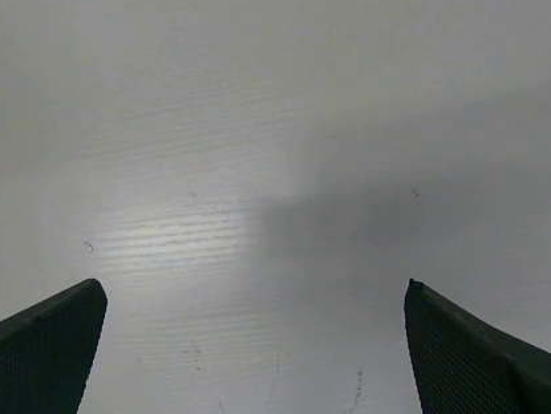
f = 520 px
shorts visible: No.
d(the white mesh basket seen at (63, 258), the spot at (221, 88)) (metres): White mesh basket not found.
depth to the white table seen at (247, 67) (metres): 0.33
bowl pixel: No bowl visible.
